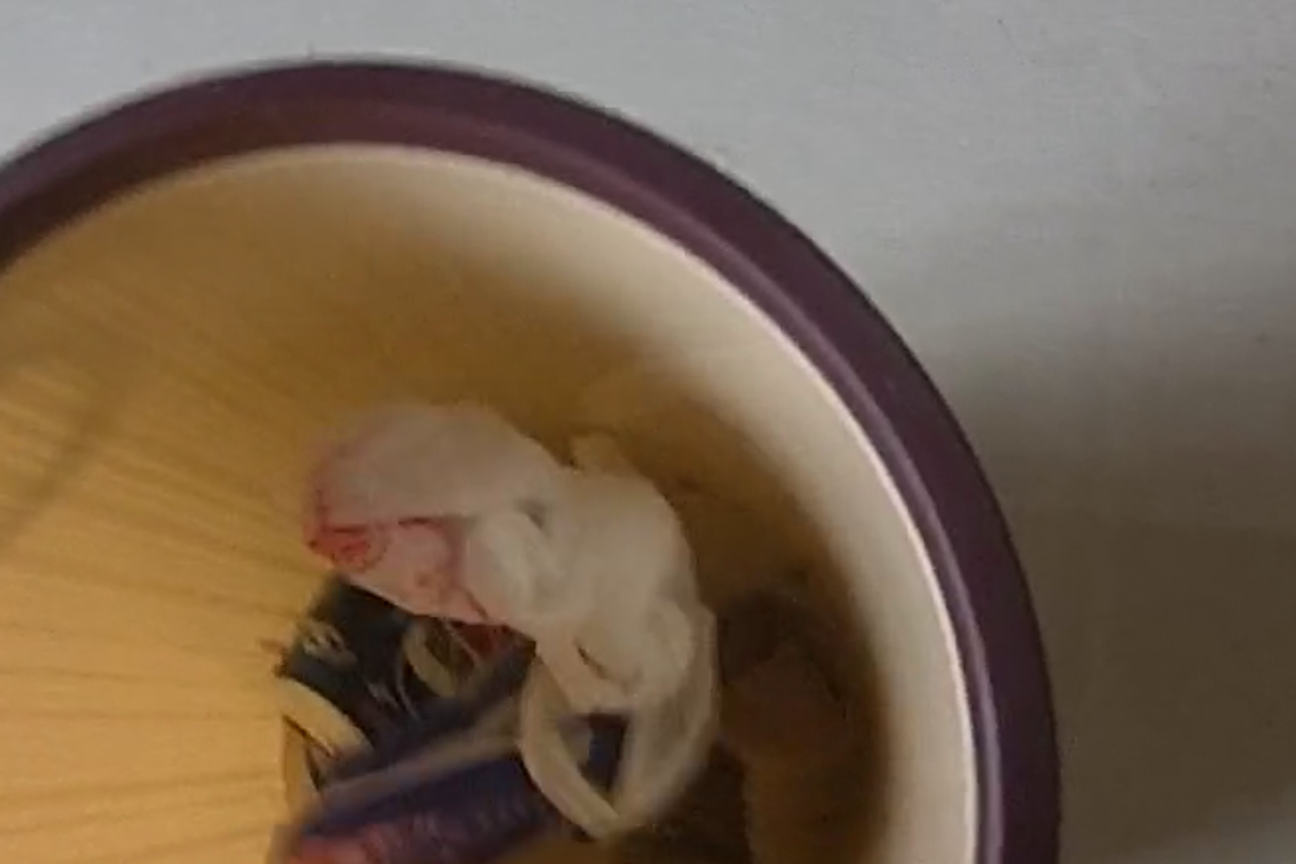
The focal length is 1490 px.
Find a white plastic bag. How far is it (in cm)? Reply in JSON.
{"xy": [440, 510], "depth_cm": 39.0}
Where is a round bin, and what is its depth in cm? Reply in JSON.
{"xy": [18, 574], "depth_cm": 32.1}
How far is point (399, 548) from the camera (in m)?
0.388
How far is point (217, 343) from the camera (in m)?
0.319
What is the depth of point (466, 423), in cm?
38.8
